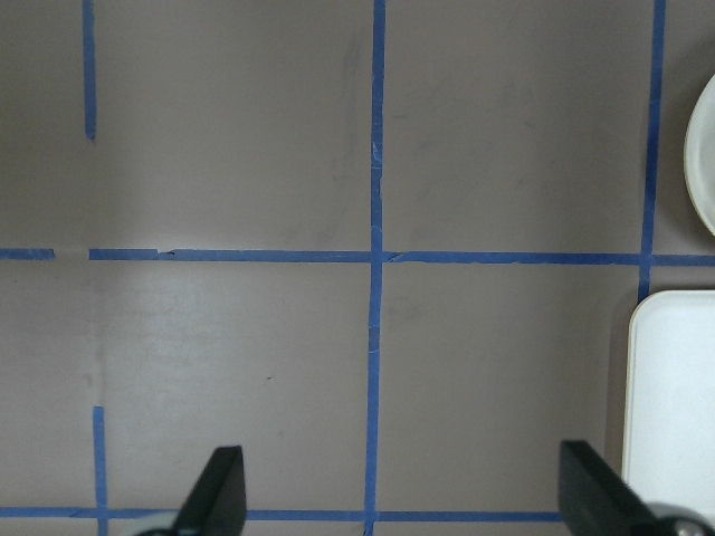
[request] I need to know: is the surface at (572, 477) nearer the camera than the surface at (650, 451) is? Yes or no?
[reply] Yes
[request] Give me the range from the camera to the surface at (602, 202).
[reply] Approximately 454 mm
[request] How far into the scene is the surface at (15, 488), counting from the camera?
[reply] Approximately 472 mm
